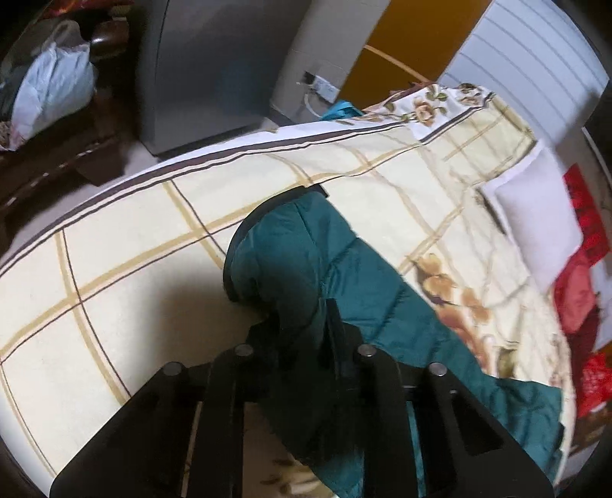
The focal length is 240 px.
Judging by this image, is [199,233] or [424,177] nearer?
[199,233]

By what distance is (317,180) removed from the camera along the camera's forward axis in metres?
0.203

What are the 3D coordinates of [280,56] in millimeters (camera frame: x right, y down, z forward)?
(-98, -847, 767)

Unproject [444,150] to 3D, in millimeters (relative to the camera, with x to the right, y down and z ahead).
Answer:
(374, -262, 498)

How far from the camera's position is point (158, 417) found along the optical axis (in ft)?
0.143

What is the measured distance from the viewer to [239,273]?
0.122m

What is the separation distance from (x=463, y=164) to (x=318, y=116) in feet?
2.623

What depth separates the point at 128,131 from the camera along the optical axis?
2.260 feet

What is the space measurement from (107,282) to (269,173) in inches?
5.93

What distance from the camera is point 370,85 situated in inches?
31.44

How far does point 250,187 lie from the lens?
0.179 meters

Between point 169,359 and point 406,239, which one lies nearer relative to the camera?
point 169,359

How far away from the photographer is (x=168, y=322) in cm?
10.8

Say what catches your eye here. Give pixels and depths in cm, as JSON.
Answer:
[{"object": "bed", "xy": [126, 245], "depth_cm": 11.8}]

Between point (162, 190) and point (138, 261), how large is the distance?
0.060 meters

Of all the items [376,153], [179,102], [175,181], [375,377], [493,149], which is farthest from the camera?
[179,102]

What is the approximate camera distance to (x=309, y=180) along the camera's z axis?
0.201 metres

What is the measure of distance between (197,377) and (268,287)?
5.6cm
